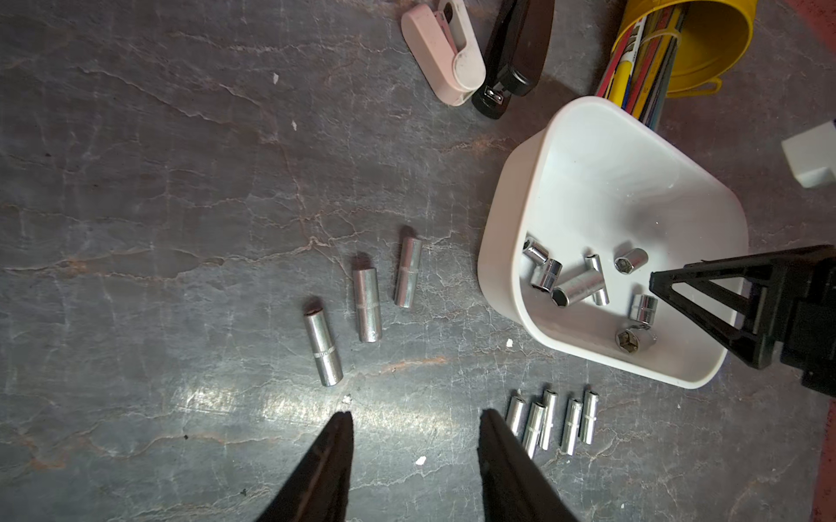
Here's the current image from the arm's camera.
Which is closer to the fingertips of the gripper in this image, the pink-white clip or the short socket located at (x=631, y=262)?
1: the short socket
2: the pink-white clip
2

Moving the short socket toward the black stapler: up or down, as seen in the picture?
1: down
2: up
2

With the black stapler held still, would the gripper need to move right to line up with it?
1: No
2: Yes
2

With a forward move of 10 centimeters, do the fingertips end up beyond where they'd be level with the black stapler?
1: Yes
2: No
2

